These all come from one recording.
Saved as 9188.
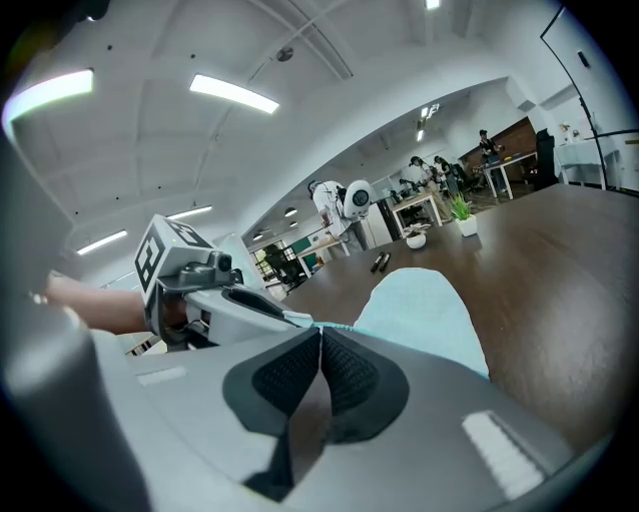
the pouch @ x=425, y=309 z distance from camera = 0.18 m.
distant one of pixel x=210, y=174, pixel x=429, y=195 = Pixel x=210, y=174.
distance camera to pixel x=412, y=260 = 0.39 m.
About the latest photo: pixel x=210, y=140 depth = 2.17 m.
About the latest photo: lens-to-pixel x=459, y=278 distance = 0.22 m.
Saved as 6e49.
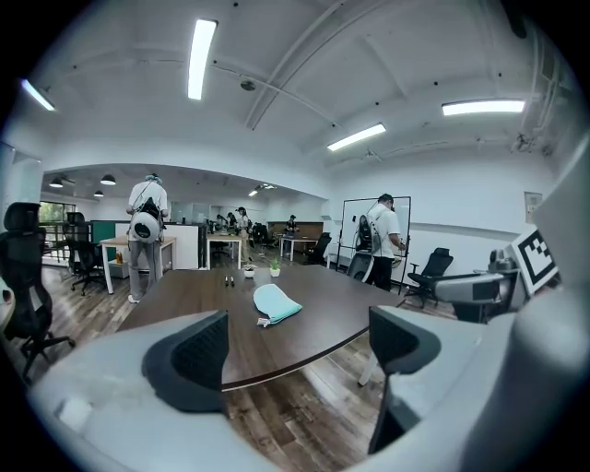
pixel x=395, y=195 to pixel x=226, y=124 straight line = 4.08 m.
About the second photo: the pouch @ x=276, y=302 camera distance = 0.53 m.
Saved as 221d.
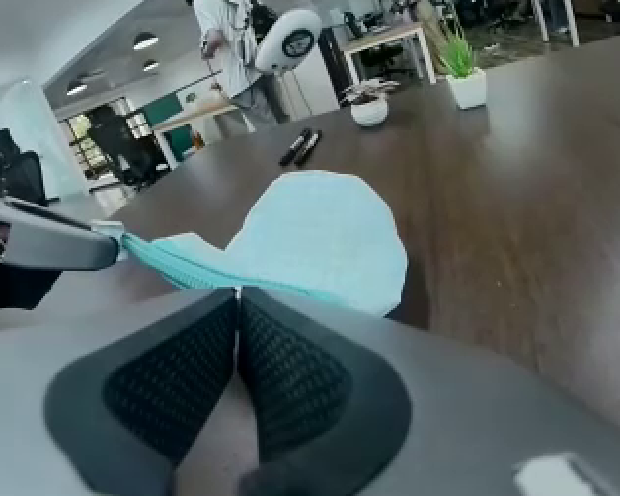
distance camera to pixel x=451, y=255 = 0.23 m.
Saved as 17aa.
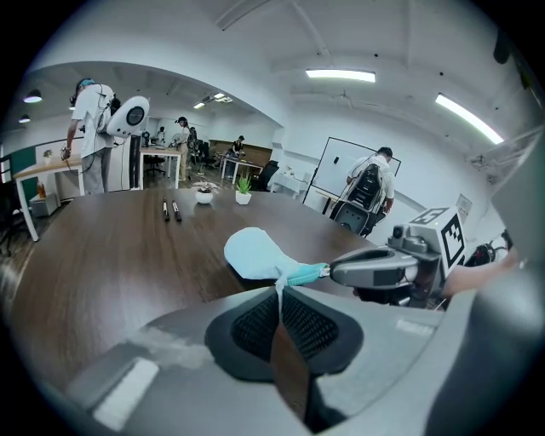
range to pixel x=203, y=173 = 3.96 m.
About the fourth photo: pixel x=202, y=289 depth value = 0.18 m.
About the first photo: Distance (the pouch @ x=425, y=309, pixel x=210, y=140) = 3.85 m.
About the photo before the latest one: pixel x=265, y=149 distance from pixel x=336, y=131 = 0.15 m.
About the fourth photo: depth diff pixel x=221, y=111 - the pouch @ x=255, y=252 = 4.25 m.
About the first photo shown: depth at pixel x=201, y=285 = 0.12 m.
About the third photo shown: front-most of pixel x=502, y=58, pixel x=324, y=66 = Pixel x=324, y=66.
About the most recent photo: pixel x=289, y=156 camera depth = 3.43 m.
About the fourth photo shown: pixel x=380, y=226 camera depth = 2.46 m.
